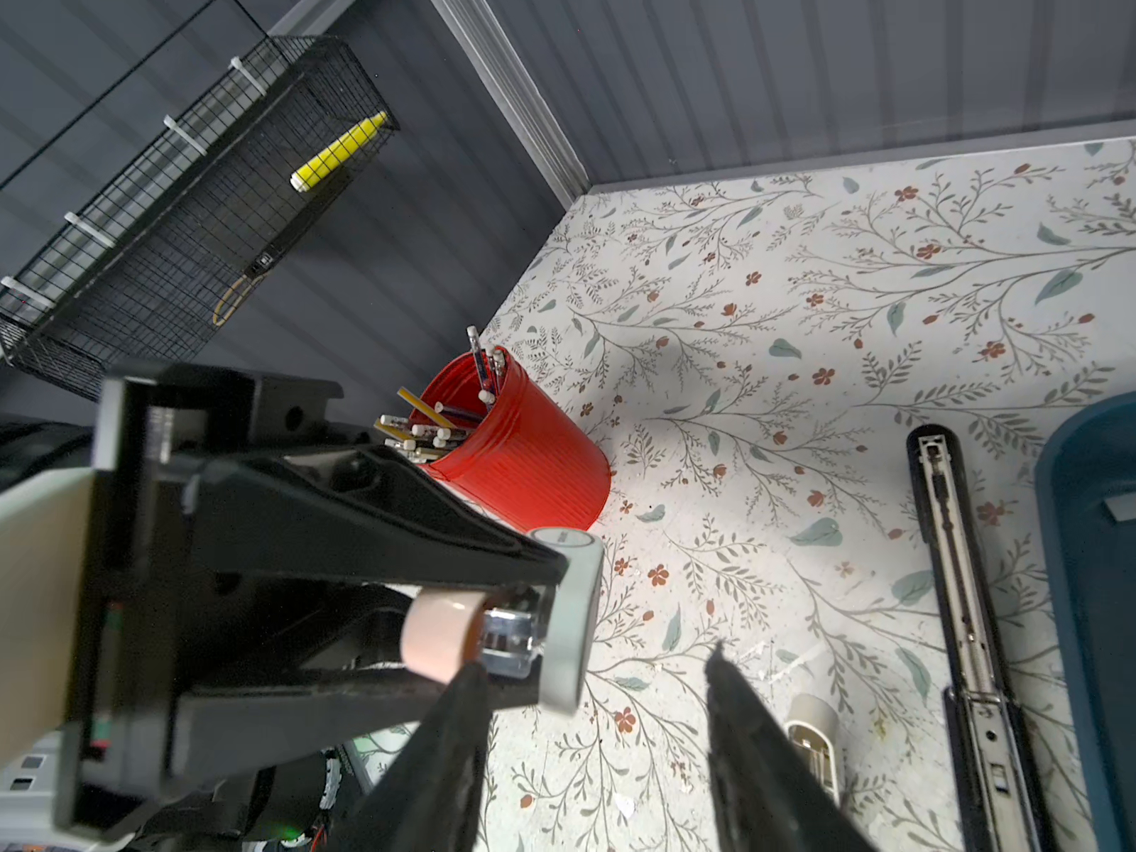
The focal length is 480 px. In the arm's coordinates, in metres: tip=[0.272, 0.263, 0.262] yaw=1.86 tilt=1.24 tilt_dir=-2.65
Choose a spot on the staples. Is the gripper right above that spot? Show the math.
Staples: at (1129, 509)
Spot straight below the gripper: (826, 795)
Offset right in the image ≈ 0.184 m
Offset up in the image ≈ 0.102 m
Image right, in the arm's axes = (cos(yaw), sin(yaw)) = (cos(1.86), sin(1.86)) = (-0.285, 0.958)
Image up, in the arm's axes = (-sin(yaw), cos(yaw)) = (-0.958, -0.285)
Move = offset right × image right + offset up × image up = 0.184 × (-0.285, 0.958) + 0.102 × (-0.958, -0.285) = (-0.150, 0.147) m
Goal = tip + move = (0.272, 0.263) + (-0.150, 0.147) = (0.122, 0.410) m
Length of the move = √((-0.150)² + 0.147²) = 0.210 m
Lined up (within 0.02 m)? 0.210 ≥ 0.02, so no
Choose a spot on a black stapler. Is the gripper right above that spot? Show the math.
Black stapler: at (965, 626)
Spot straight below the gripper: (826, 795)
Offset right in the image ≈ 0.092 m
Offset up in the image ≈ 0.059 m
Image right, in the arm's axes = (cos(yaw), sin(yaw)) = (cos(1.86), sin(1.86)) = (-0.285, 0.958)
Image up, in the arm's axes = (-sin(yaw), cos(yaw)) = (-0.958, -0.285)
Move = offset right × image right + offset up × image up = 0.092 × (-0.285, 0.958) + 0.059 × (-0.958, -0.285) = (-0.083, 0.071) m
Goal = tip + move = (0.272, 0.263) + (-0.083, 0.071) = (0.189, 0.334) m
Length of the move = √((-0.083)² + 0.071²) = 0.109 m
Lined up (within 0.02 m)? 0.109 ≥ 0.02, so no
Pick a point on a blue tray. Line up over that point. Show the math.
Blue tray: at (1093, 473)
Spot straight below the gripper: (826, 795)
Offset right in the image ≈ 0.176 m
Offset up in the image ≈ 0.117 m
Image right, in the arm's axes = (cos(yaw), sin(yaw)) = (cos(1.86), sin(1.86)) = (-0.285, 0.958)
Image up, in the arm's axes = (-sin(yaw), cos(yaw)) = (-0.958, -0.285)
Move = offset right × image right + offset up × image up = 0.176 × (-0.285, 0.958) + 0.117 × (-0.958, -0.285) = (-0.162, 0.135) m
Goal = tip + move = (0.272, 0.263) + (-0.162, 0.135) = (0.110, 0.398) m
Length of the move = √((-0.162)² + 0.135²) = 0.211 m
Lined up before moving (within 0.02 m)? 0.211 ≥ 0.02, so no
